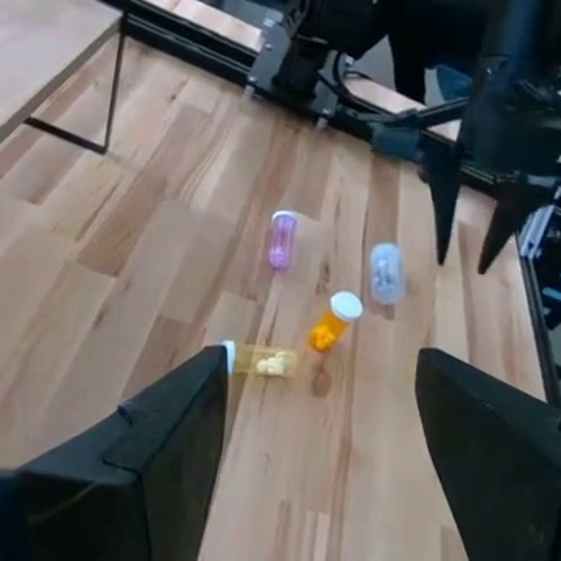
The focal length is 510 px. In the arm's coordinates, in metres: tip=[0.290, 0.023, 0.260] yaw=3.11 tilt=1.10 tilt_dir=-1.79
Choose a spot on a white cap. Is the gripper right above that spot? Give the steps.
White cap: at (346, 304)
Spot straight below the gripper: below the image
Gap right in the image ~ 0.121 m
Gap up in the image ~ 0.213 m
Image right, in the arm's axes = (cos(yaw), sin(yaw)) = (cos(3.11), sin(3.11)) = (-1.000, 0.032)
Image up, in the arm's axes = (-sin(yaw), cos(yaw)) = (-0.032, -1.000)
Move = gap right * image right + gap up * image up = 0.121 * (-1.000, 0.032) + 0.213 * (-0.032, -1.000) = (-0.128, -0.209) m
Goal = tip + move = (0.290, 0.023) + (-0.128, -0.209) = (0.162, -0.186) m
Distance to move = sqrt((-0.128)**2 + (-0.209)**2) = 0.245 m
Lined up (within 0.02 m)? 0.245 >= 0.02, so no
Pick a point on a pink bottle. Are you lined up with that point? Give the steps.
Pink bottle: at (284, 218)
Spot straight below the gripper: below the image
Gap right in the image ~ 0.080 m
Gap up in the image ~ 0.348 m
Image right, in the arm's axes = (cos(yaw), sin(yaw)) = (cos(3.11), sin(3.11)) = (-1.000, 0.032)
Image up, in the arm's axes = (-sin(yaw), cos(yaw)) = (-0.032, -1.000)
Move = gap right * image right + gap up * image up = 0.080 * (-1.000, 0.032) + 0.348 * (-0.032, -1.000) = (-0.091, -0.345) m
Goal = tip + move = (0.290, 0.023) + (-0.091, -0.345) = (0.199, -0.322) m
Distance to move = sqrt((-0.091)**2 + (-0.345)**2) = 0.357 m
Lined up (within 0.02 m)? 0.357 >= 0.02, so no
